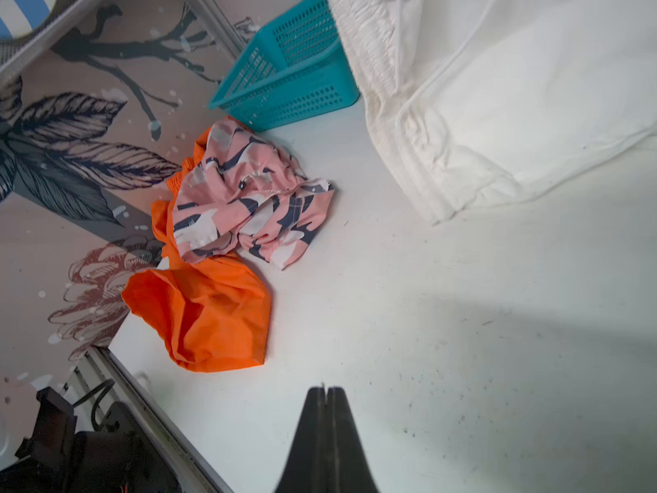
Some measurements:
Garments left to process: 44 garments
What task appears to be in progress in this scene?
Sorting or folding clothes

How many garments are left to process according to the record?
According to the record, 44 garments are left to process.

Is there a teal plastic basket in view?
Yes, a teal plastic basket is in view.

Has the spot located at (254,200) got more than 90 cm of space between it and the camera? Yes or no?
No.

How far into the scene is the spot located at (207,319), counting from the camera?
32.9 cm.

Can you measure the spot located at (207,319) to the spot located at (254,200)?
15.7 cm.

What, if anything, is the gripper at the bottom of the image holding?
The gripper is not holding anything.

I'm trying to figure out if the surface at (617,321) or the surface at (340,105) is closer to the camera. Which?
The surface at (617,321).

